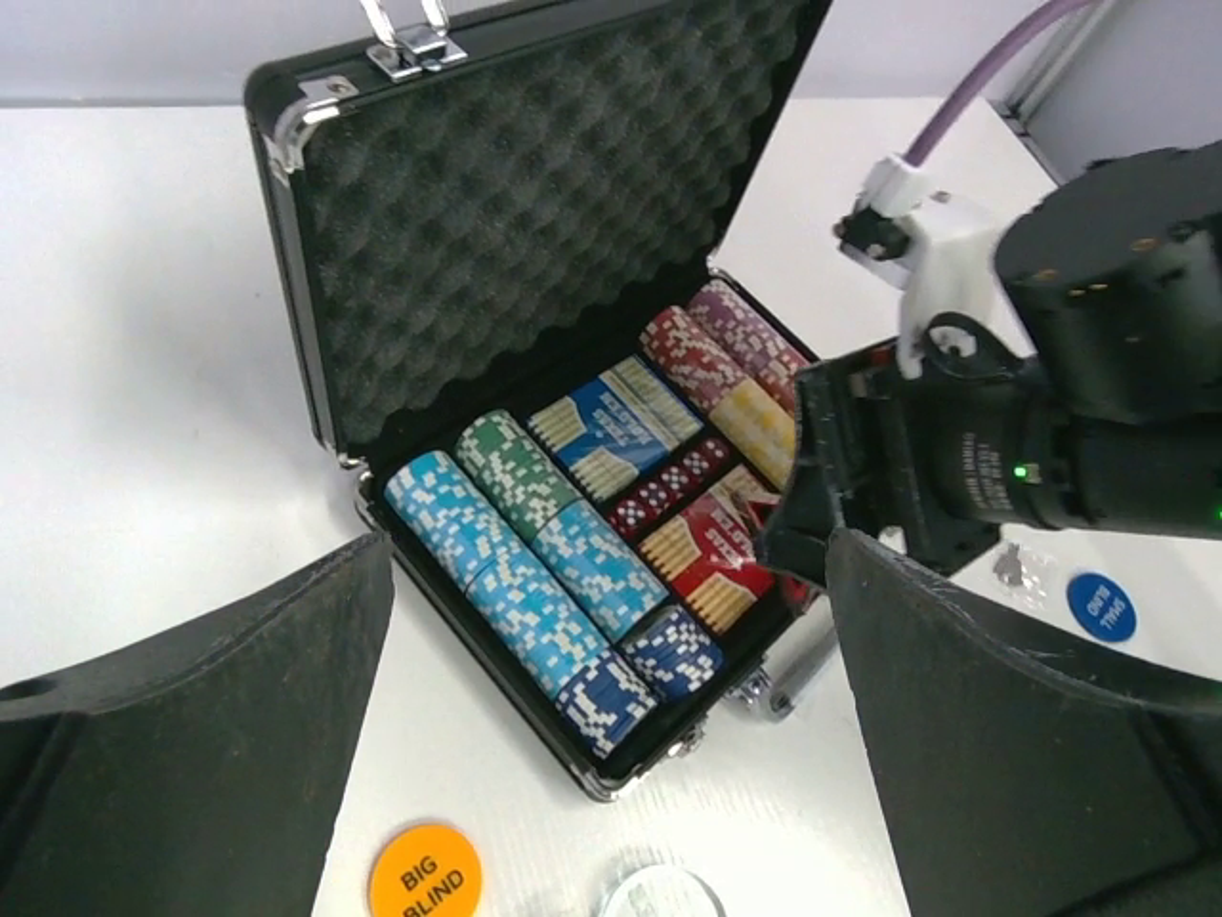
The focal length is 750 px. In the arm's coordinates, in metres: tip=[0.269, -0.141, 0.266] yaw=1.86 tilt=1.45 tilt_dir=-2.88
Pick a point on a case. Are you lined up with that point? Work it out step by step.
Case: pixel (503, 182)
Spot straight below the gripper: (493, 777)
Gap right in the picture ≈ -0.029 m
Gap up in the picture ≈ 0.206 m
Picture right, in the arm's axes = (cos(yaw), sin(yaw)) = (cos(1.86), sin(1.86)) = (-0.285, 0.958)
Picture up, in the arm's axes = (-sin(yaw), cos(yaw)) = (-0.958, -0.285)
Move = gap right · picture right + gap up · picture up = -0.029 · (-0.285, 0.958) + 0.206 · (-0.958, -0.285) = (-0.189, -0.086) m
New position = tip + move = (0.269, -0.141) + (-0.189, -0.086) = (0.080, -0.227) m
Length of the move = √((-0.189)² + (-0.086)²) = 0.208 m
Lined up (within 0.02 m)? 0.208 ≥ 0.02, so no
